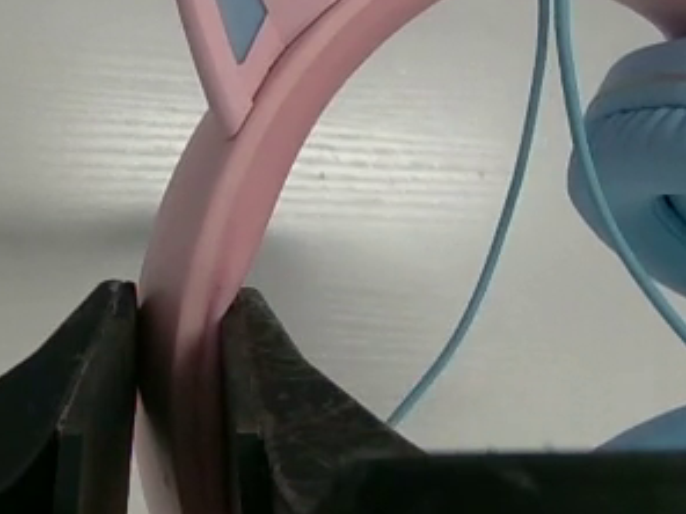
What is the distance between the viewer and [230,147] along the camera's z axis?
0.13 m

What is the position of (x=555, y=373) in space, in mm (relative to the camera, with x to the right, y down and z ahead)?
(89, 49, 408)

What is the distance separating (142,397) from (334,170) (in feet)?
0.82

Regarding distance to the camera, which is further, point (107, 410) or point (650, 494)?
point (107, 410)

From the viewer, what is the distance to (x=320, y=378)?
0.10 metres

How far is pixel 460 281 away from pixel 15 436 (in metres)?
0.32

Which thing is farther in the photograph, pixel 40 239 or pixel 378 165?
pixel 378 165

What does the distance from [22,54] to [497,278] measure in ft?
0.71

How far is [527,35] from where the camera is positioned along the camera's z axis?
1.353 ft

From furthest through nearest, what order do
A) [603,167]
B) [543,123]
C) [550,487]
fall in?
[543,123]
[603,167]
[550,487]

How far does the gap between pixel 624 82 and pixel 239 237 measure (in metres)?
0.10

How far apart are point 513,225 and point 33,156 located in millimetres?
204

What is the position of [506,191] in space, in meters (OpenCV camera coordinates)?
(0.069, -0.029, 0.404)

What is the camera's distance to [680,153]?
174 millimetres

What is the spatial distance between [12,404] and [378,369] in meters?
0.29

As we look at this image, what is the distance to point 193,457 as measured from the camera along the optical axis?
126mm

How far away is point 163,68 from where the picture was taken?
0.35 meters

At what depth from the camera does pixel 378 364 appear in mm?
376

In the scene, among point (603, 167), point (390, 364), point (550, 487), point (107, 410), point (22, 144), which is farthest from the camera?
point (390, 364)

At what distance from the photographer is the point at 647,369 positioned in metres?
0.43

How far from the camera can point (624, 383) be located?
0.42 meters

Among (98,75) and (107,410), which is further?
(98,75)

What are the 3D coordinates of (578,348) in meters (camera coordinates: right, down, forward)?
(0.100, 0.039, 0.413)
